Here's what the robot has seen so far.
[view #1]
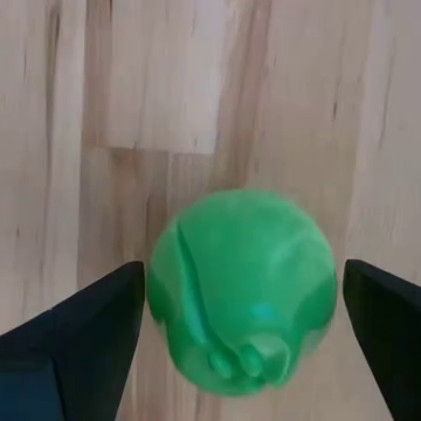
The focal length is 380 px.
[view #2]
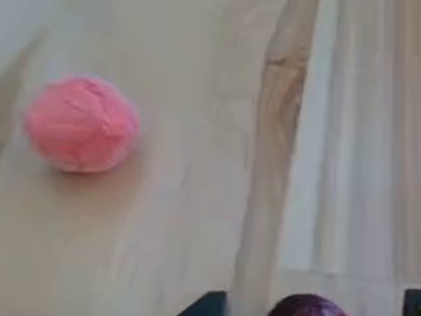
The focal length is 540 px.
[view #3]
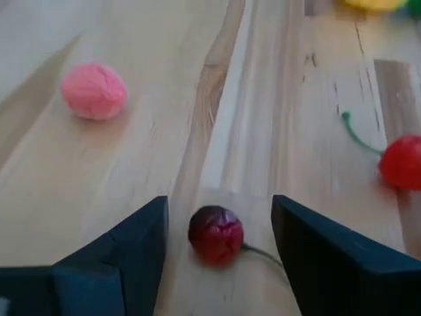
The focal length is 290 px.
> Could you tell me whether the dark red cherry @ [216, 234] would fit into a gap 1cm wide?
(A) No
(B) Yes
(A) No
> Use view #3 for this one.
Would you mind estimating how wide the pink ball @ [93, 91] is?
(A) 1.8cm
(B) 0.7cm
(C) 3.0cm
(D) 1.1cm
(C) 3.0cm
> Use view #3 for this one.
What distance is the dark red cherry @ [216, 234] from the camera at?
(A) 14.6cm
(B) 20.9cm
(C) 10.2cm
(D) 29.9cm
(C) 10.2cm
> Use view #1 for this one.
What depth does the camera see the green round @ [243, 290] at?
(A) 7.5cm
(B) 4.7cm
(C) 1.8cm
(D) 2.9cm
(A) 7.5cm
